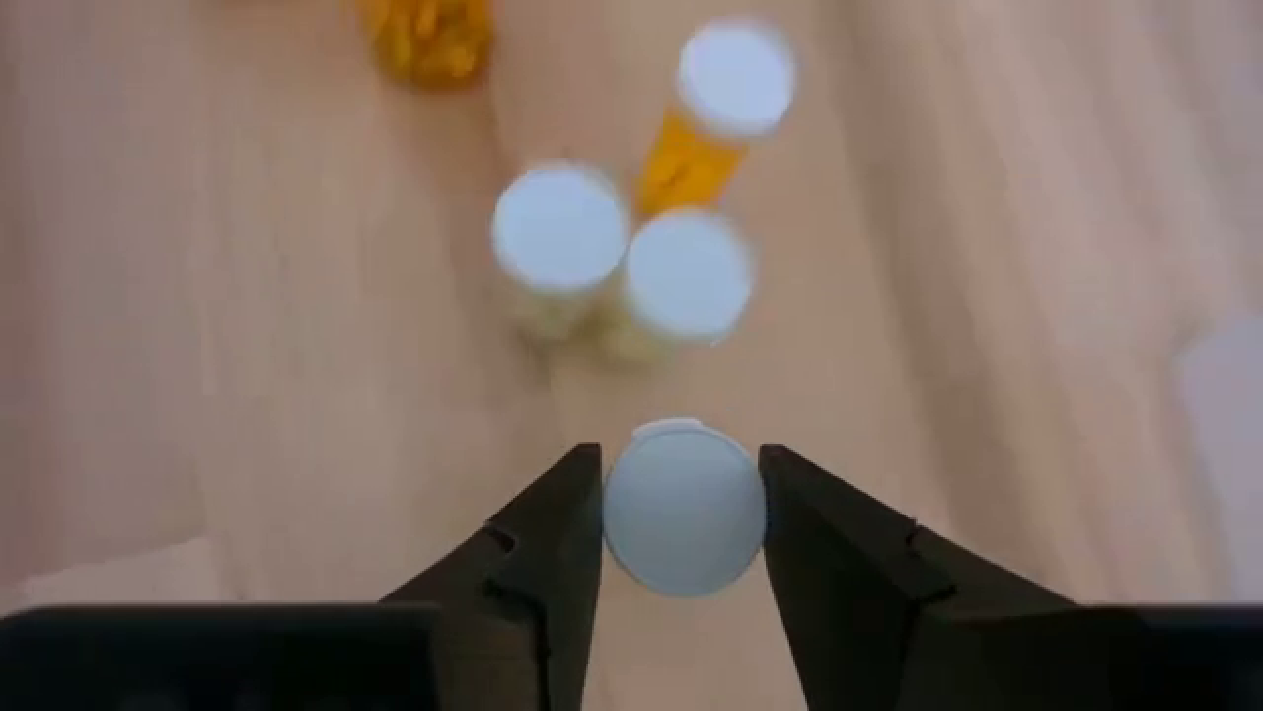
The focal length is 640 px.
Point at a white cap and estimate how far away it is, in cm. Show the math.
Location: (685, 510)
Opposite edges: (614, 465), (754, 554)
Size in the image = sqrt((754 - 614)^2 + (554 - 465)^2) = 166 px
Actual size: about 2.6 cm
Depth = focal length * actual size / size in the image = 640 * 2.6 / 166 = 10.0 cm
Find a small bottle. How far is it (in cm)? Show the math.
Location: (739, 72)
Opposite edges: (670, 108), (760, 137)
Size in the image = sqrt((760 - 670)^2 + (137 - 108)^2) = 95 px
Actual size: about 2.1 cm
Depth = focal length * actual size / size in the image = 640 * 2.1 / 95 = 14.1 cm
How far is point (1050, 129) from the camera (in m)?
0.228
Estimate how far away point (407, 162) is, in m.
0.187
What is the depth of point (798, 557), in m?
0.086
